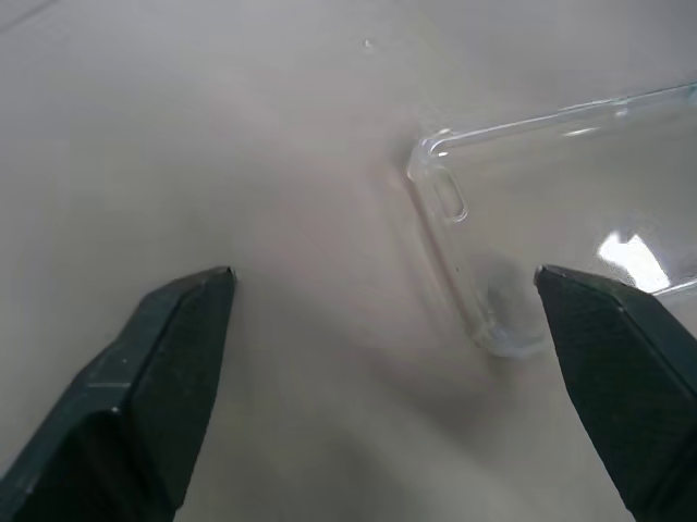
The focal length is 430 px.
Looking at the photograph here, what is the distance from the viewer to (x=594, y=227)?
0.117 m

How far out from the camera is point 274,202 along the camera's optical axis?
0.111 m

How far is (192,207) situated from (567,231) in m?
0.098

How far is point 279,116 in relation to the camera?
0.394ft

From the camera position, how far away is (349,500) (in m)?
0.087

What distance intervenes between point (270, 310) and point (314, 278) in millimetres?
13

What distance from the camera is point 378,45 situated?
13.1 centimetres

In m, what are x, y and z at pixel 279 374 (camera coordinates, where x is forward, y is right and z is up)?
(0.095, -0.015, -0.025)

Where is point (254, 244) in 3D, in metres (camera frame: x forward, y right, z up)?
(0.106, -0.023, 0.005)

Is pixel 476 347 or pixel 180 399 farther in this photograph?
pixel 476 347

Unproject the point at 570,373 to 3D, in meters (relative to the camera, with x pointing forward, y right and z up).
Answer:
(0.084, 0.044, -0.022)

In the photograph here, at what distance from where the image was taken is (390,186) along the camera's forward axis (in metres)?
0.116

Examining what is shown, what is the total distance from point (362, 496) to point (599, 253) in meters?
0.085

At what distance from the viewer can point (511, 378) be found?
0.327ft

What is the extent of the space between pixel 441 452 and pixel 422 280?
4.0 centimetres

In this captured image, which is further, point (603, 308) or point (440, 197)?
point (440, 197)

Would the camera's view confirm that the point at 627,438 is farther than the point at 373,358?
No

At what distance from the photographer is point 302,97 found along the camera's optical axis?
0.123m

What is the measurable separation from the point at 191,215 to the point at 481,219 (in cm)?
7.5

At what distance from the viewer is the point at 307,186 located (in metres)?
0.114

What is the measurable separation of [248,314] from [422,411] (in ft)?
0.148
